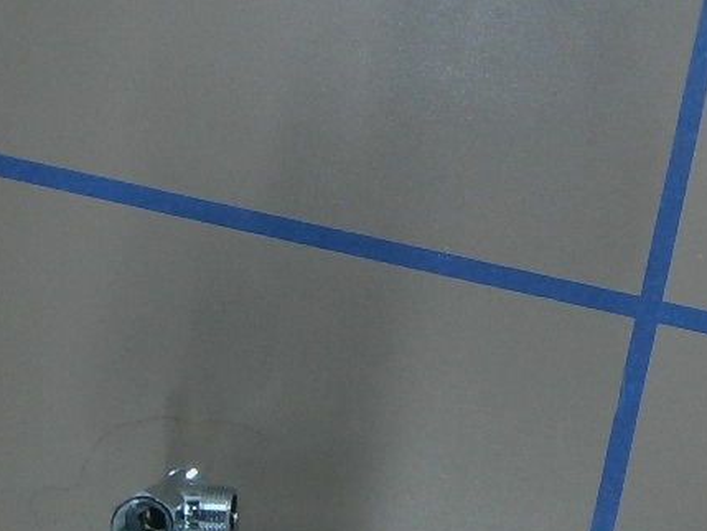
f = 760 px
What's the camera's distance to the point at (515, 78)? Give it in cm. approx. 34.6 centimeters
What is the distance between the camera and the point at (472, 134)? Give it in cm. approx. 34.5 centimeters
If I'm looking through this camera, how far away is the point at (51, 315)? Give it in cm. approx. 35.0 centimeters
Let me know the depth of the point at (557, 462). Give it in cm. approx. 33.6 centimeters
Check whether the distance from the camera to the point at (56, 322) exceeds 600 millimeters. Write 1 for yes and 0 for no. 0
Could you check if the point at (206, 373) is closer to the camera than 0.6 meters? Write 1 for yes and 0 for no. 1
